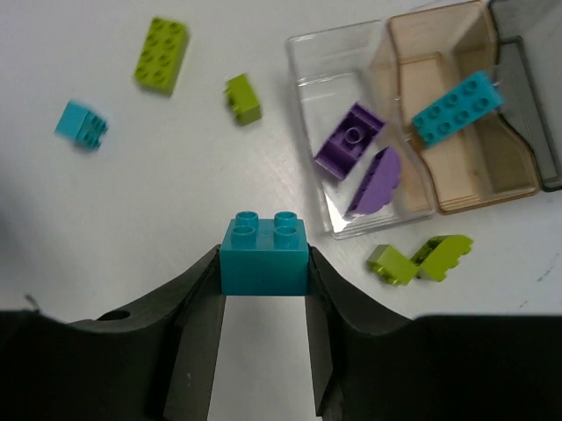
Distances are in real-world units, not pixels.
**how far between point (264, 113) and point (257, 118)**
0.4 in

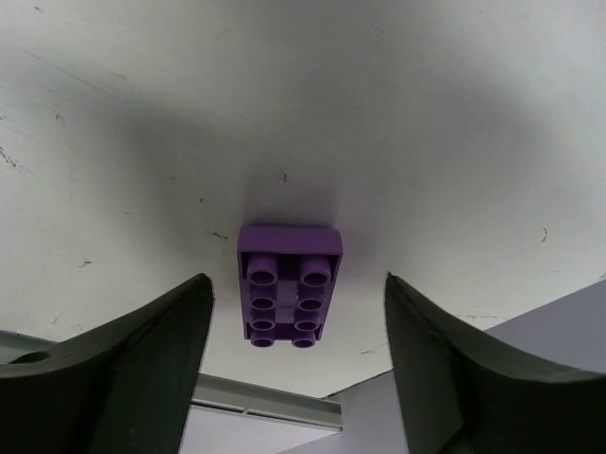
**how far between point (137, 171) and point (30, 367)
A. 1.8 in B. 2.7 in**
B. 2.7 in

